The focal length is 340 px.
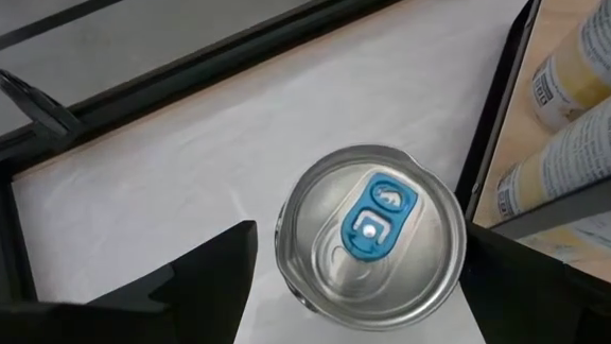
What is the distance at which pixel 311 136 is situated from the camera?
25.7 cm

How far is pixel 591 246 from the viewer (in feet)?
0.42

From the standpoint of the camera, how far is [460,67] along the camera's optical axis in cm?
26.5

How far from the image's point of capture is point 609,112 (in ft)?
0.37

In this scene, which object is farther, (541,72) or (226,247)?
(541,72)

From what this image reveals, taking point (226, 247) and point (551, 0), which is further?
point (551, 0)

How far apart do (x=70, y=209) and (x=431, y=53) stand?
0.973 feet

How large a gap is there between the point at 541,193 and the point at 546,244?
24 millimetres

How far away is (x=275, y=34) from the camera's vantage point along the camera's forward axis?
27.3 centimetres

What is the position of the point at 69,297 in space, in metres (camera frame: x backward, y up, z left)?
(-0.232, -0.084, 0.157)

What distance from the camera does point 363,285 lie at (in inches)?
3.40

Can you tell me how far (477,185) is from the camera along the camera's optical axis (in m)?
0.19

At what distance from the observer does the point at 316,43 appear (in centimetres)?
28.3

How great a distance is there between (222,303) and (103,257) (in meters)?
0.20

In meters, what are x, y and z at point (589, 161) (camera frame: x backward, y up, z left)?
(-0.118, 0.004, -0.102)

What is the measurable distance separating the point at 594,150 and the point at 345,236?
0.10 metres

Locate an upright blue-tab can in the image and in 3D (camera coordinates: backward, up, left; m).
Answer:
[371,235], at (-0.089, -0.016, -0.017)

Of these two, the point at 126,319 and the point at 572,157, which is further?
the point at 572,157
